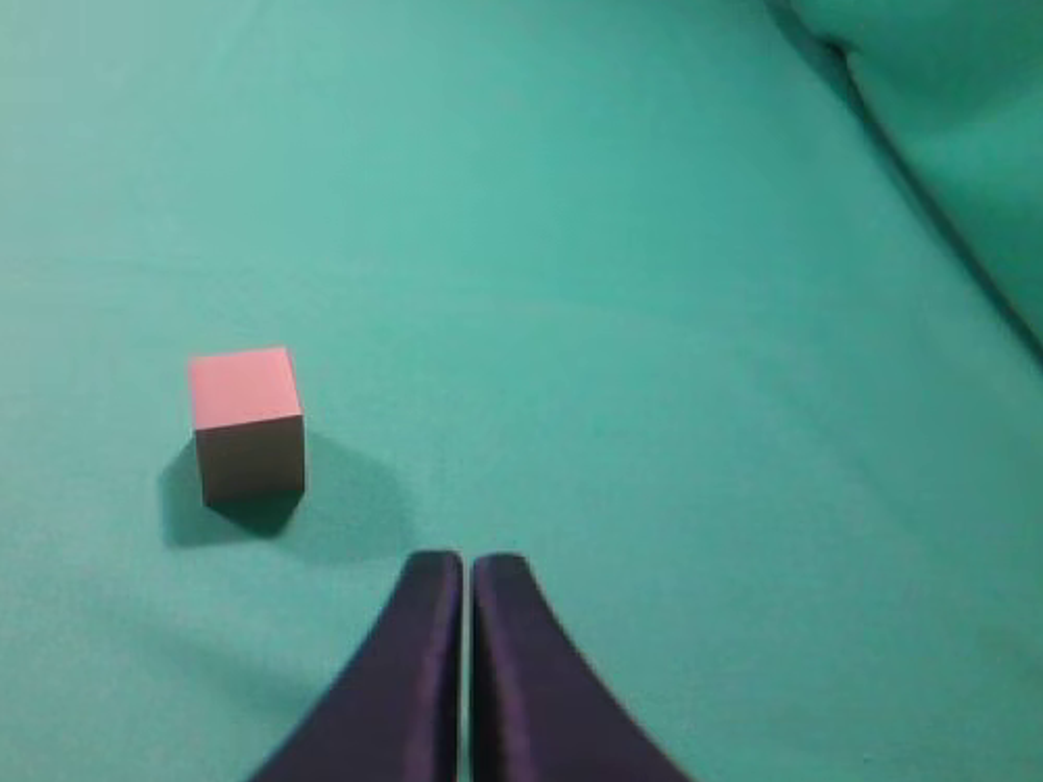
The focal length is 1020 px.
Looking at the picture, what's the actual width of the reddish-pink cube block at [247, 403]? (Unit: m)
Roughly 0.029 meters.
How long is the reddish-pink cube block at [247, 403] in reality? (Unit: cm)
Roughly 4.1 centimeters.
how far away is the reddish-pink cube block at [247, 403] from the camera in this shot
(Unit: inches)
Roughly 11.4 inches.
